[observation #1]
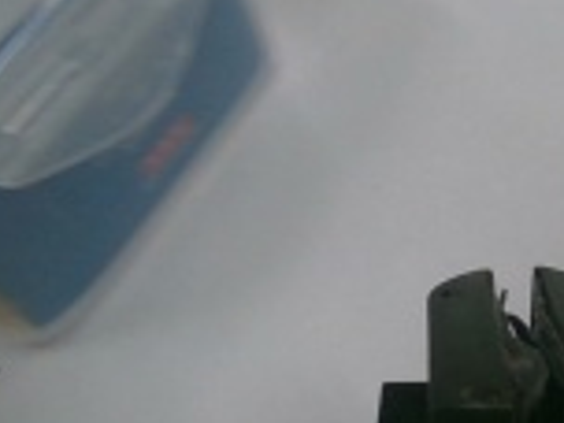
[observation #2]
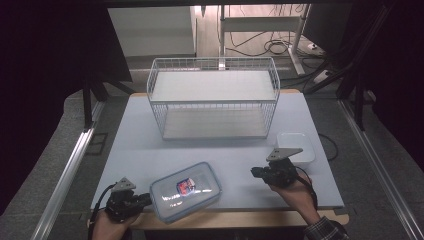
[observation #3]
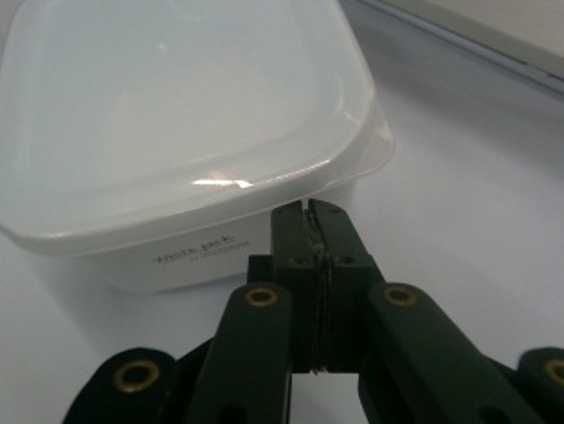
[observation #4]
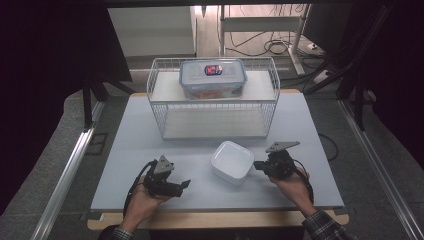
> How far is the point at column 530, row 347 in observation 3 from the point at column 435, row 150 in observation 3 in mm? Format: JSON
{"value_mm": 83}
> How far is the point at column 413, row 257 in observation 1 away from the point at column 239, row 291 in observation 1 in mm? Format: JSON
{"value_mm": 44}
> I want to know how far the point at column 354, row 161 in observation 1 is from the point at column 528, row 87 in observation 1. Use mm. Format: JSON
{"value_mm": 52}
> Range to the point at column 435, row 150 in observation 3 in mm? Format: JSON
{"value_mm": 171}
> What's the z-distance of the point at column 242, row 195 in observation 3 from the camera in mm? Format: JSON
{"value_mm": 114}
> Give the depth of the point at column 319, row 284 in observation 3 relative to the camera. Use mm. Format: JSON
{"value_mm": 80}
